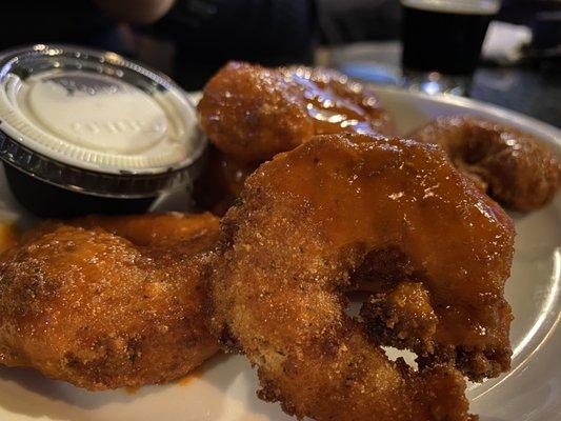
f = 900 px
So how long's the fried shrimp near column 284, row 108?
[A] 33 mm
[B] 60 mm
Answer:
B
